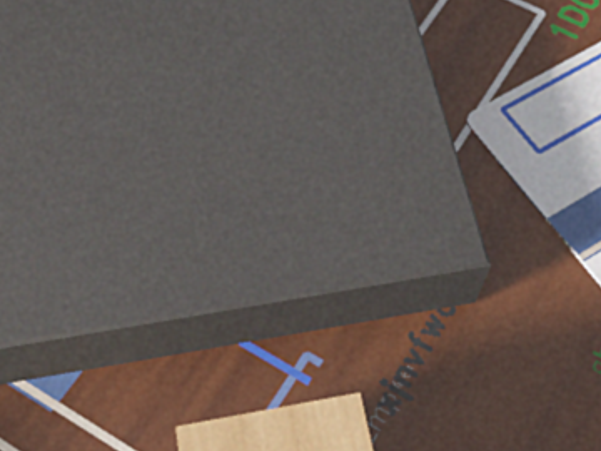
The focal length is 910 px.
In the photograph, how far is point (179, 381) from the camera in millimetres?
197

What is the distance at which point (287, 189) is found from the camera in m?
0.195

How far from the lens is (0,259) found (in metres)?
0.188

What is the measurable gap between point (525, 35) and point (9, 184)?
13.6cm

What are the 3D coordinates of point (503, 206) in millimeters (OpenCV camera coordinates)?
(49, -5, 217)

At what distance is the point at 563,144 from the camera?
0.737 ft

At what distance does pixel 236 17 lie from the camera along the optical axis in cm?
21.8

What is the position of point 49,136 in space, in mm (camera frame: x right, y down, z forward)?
(-55, -19, 202)

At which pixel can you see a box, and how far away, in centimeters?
(97, 111), 20.5 centimeters

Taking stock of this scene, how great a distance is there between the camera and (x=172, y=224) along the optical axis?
0.191 m

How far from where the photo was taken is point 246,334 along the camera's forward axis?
0.644ft

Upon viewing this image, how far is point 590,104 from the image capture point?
0.756 ft
